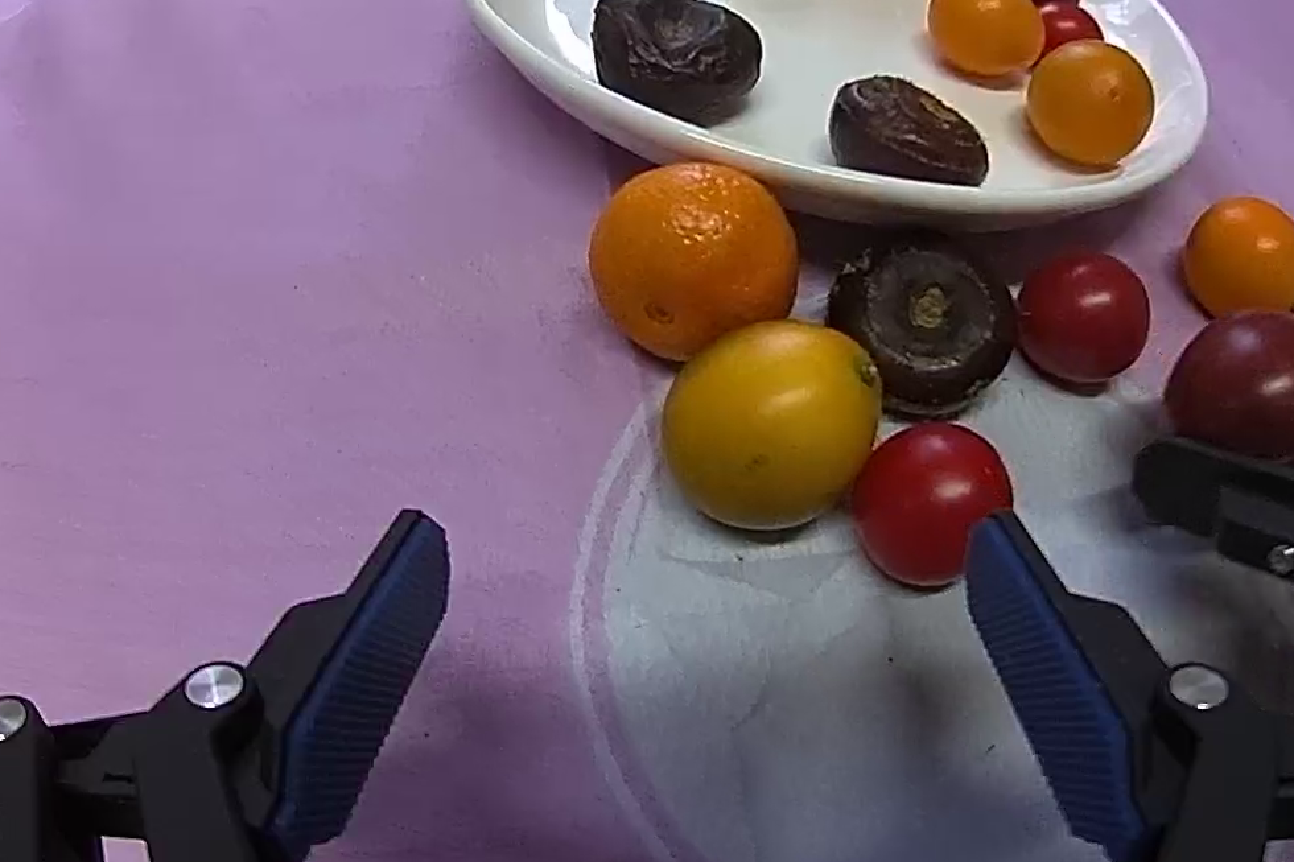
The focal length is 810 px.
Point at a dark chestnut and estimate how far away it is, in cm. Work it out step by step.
Pixel: (684, 56)
Endpoints: (593, 26), (757, 80)
Apparent size = sqrt((757 - 593)^2 + (80 - 26)^2) = 173 px
Physical size ≈ 4.6 cm
Depth = focal length * physical size / apparent size = 810 * 4.6 / 173 = 21.5 cm
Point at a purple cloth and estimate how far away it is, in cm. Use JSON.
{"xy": [177, 252], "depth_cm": 18.5}
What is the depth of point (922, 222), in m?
0.179
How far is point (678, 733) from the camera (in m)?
0.128
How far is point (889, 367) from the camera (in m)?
0.164
